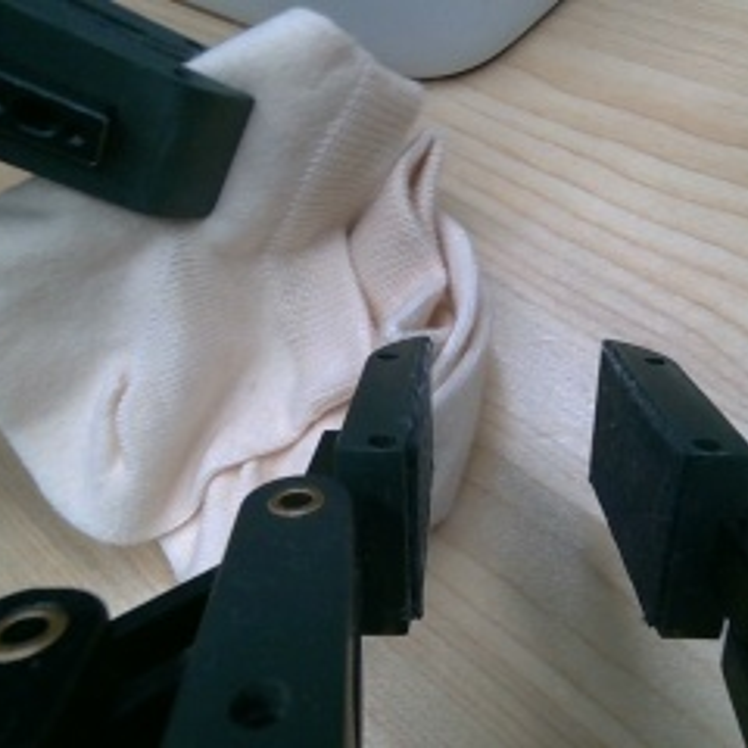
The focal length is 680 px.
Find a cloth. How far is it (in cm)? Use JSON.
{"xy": [157, 344], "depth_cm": 11.7}
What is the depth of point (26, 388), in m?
0.12
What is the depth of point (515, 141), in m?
0.18
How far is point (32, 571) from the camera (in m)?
0.13
